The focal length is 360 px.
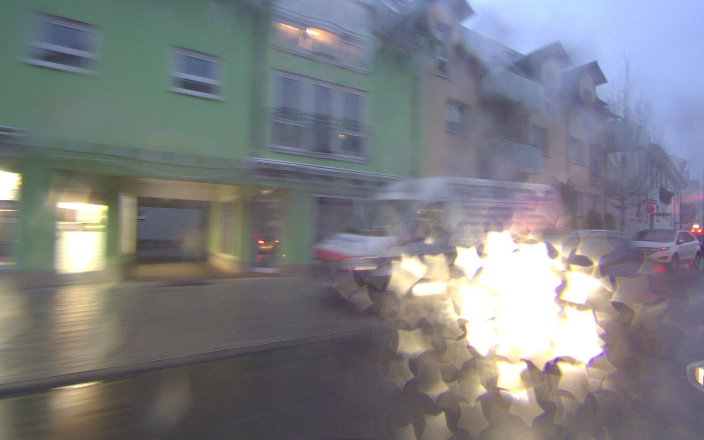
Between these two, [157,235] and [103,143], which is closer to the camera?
[103,143]

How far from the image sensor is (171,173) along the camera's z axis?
339 inches

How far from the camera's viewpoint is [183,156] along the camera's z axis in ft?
28.9

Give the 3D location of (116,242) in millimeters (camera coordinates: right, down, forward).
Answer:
(-6010, 477, 9111)

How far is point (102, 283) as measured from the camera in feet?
25.9

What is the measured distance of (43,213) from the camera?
7.53 metres

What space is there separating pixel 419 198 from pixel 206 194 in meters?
10.4

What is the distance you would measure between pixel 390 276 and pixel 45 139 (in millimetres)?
7629

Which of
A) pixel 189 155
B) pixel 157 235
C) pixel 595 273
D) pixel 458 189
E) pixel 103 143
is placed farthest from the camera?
pixel 157 235

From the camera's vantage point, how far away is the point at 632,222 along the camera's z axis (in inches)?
1042

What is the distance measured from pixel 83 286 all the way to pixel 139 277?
44.3 inches

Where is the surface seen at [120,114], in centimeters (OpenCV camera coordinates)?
(-530, -234, 818)

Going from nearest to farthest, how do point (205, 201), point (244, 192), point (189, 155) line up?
point (189, 155) → point (244, 192) → point (205, 201)

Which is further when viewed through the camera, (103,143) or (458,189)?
(103,143)

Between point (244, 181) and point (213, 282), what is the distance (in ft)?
8.66

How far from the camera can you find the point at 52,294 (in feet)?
24.8

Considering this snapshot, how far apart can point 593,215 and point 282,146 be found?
17192 mm

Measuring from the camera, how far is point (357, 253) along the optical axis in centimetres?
622

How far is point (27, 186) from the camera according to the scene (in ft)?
24.2

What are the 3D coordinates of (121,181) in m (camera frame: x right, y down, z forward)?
(-5.90, -1.00, 9.14)

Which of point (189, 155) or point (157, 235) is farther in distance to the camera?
point (157, 235)

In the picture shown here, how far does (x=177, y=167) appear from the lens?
873cm

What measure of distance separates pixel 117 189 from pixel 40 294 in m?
2.83
